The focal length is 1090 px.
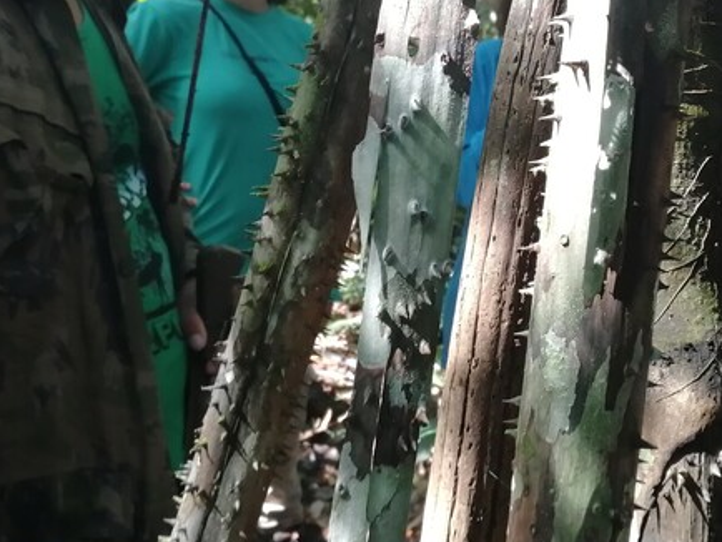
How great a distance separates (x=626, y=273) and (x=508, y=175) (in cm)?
21

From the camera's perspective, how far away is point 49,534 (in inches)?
60.7

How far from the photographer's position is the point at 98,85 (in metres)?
1.81

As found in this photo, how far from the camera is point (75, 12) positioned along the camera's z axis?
6.12ft

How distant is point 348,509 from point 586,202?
377 millimetres

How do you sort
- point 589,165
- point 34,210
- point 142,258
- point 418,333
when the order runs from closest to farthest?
point 589,165 < point 418,333 < point 34,210 < point 142,258

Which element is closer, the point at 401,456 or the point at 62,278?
the point at 401,456

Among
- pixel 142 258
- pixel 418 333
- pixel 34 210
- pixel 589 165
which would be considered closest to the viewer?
pixel 589 165

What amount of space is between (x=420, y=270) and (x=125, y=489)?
2.81 feet

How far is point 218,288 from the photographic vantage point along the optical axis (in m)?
1.98

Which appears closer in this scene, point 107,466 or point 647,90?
point 647,90

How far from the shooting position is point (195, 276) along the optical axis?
6.54 feet

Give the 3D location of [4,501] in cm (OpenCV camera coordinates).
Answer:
(-47, 31, 151)

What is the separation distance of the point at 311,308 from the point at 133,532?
71 cm

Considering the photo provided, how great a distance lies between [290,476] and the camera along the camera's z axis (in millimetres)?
3531

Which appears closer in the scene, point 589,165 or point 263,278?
point 589,165

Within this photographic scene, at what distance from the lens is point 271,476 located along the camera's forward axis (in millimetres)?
1106

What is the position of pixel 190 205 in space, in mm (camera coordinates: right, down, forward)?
(-328, -128, 2149)

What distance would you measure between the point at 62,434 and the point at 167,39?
1428mm

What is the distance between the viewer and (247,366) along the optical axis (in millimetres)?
1092

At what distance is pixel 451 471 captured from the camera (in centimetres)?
97

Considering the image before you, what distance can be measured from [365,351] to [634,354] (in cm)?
27

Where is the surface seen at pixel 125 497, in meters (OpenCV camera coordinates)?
(-0.34, 0.33, 1.62)
